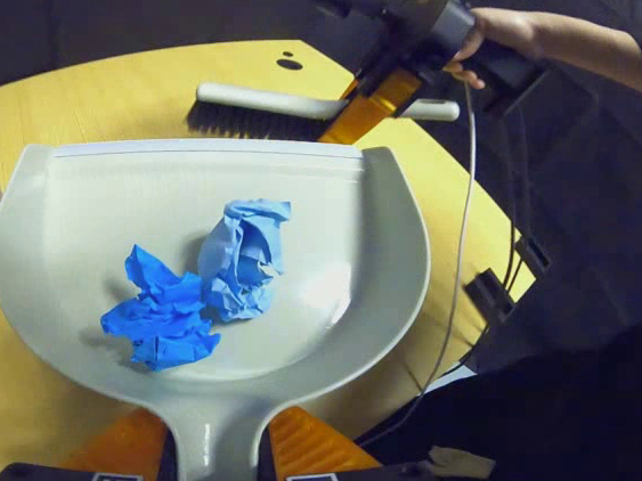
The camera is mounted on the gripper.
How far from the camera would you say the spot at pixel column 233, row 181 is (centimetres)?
15.1 centimetres.
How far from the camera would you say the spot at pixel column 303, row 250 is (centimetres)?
15.3 centimetres.
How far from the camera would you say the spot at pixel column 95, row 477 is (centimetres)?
5.4 centimetres.
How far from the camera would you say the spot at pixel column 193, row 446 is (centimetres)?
8.7 centimetres.
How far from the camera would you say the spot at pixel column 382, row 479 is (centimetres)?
7.0 centimetres.
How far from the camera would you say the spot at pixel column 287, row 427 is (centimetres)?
10.1 centimetres.
